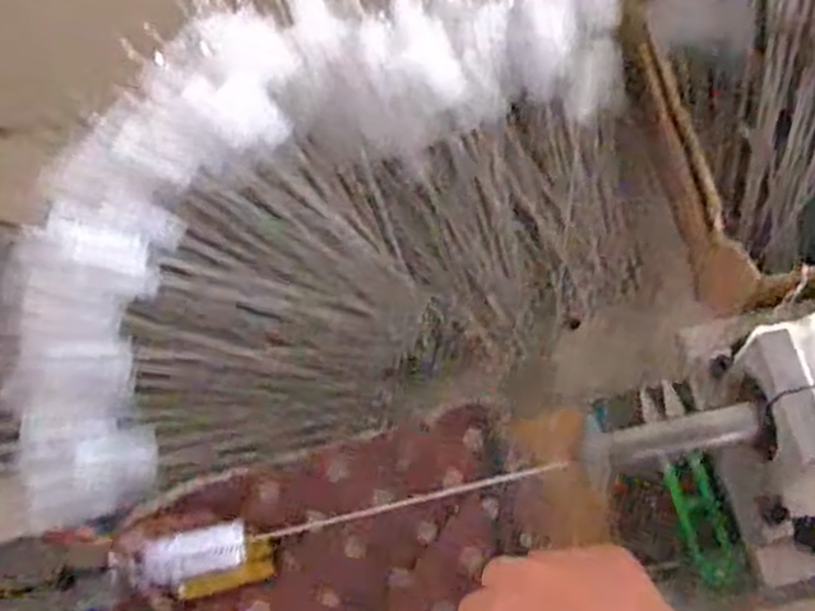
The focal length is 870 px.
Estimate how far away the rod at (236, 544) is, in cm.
39.1
